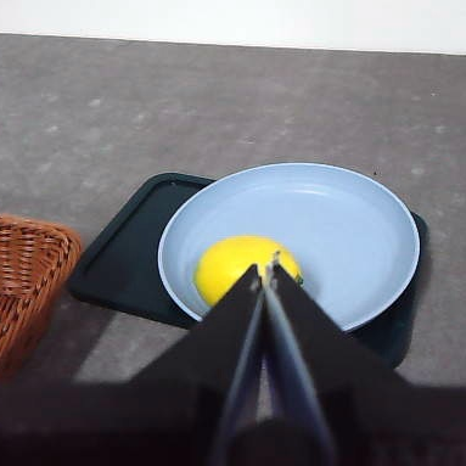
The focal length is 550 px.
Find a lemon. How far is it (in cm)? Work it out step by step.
Position in the image: (226, 259)
Edge pixels: (194, 277), (290, 254)
Apparent size = sqrt((290 - 194)**2 + (277 - 254)**2) = 99 px
Actual size ~ 6.8 cm
Distance = focal length * actual size / apparent size = 550 * 6.8 / 99 = 37.8 cm
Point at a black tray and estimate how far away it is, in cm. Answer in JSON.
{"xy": [116, 276], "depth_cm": 44.3}
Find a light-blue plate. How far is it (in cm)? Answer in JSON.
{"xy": [346, 228], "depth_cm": 45.3}
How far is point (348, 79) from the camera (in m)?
0.703
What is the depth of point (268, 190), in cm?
49.4
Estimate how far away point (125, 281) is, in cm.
43.7
